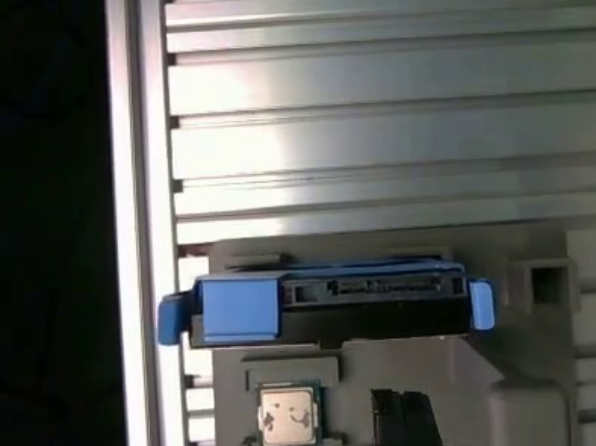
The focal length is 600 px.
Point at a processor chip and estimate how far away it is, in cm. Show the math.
Position in the image: (286, 405)
Edge pixels: (257, 416), (318, 416)
Apparent size = 318 − 257 = 61 px
True size ≈ 3.5 cm
Depth = focal length × true size / apparent size = 600 × 3.5 / 61 = 34.4 cm
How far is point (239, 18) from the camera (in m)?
0.38
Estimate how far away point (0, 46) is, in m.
1.19
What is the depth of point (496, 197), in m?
0.37
